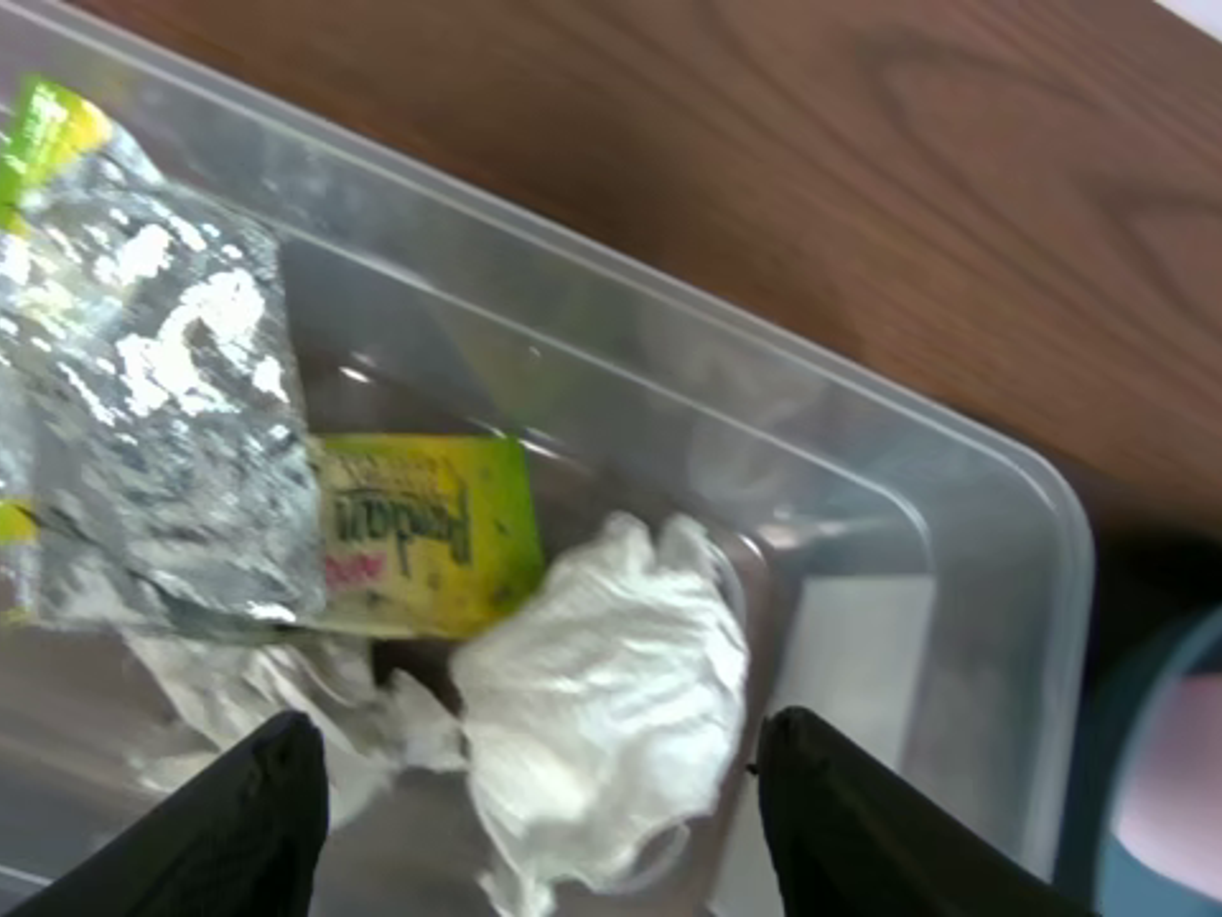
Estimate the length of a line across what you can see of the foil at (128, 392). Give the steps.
Physical size ≈ 8.8 cm
Opposite edges: (89, 153), (168, 634)
Size in the image = √((168 - 89)² + (634 - 153)²) = 487 px
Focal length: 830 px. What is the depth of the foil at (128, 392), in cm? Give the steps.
Distance from the camera = focal length × physical size / size in the image = 830 × 8.8 / 487 = 15.0 cm
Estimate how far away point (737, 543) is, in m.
0.24
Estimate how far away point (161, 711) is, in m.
0.20
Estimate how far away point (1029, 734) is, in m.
0.15
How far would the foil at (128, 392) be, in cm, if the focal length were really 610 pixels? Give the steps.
Distance from the camera = focal length × physical size / size in the image = 610 × 8.8 / 487 = 11.0 cm
